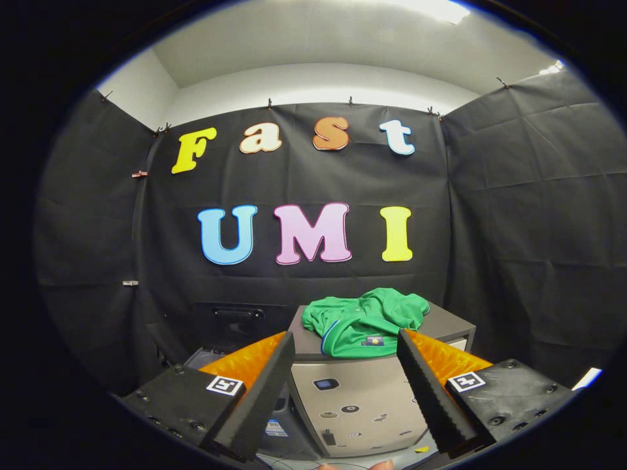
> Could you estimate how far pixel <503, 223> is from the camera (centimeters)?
Approx. 63.8 centimeters.
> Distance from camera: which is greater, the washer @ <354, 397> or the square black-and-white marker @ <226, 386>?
The washer.
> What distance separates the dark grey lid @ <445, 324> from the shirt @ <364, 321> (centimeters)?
Approx. 16.8 centimeters.
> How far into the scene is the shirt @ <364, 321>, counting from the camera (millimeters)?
Approx. 365 millimeters.
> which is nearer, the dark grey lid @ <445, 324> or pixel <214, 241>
The dark grey lid @ <445, 324>.
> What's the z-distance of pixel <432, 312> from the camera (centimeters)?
Approx. 41.3 centimeters.
